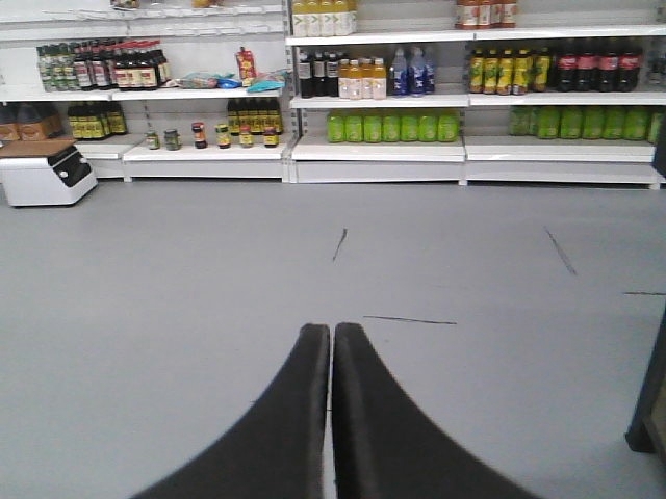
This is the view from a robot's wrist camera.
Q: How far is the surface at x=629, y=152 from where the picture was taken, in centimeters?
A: 252.9 centimeters
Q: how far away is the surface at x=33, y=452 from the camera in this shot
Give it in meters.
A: 1.263 meters
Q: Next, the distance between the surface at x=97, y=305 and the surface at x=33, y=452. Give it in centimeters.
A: 64.0 centimeters
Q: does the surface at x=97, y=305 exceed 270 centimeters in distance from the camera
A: Nope
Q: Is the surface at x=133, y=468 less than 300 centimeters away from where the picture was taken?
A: Yep
